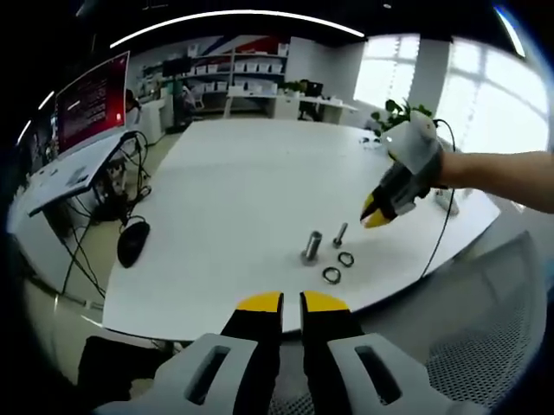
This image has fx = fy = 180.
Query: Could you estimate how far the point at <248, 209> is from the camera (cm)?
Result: 42.0
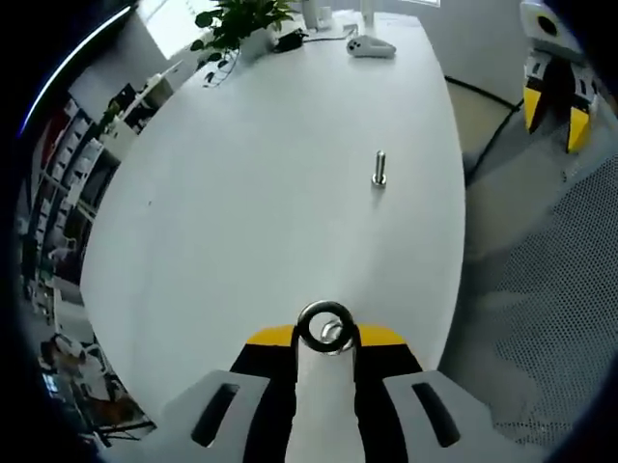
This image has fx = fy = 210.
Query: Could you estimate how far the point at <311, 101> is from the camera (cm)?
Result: 35.2
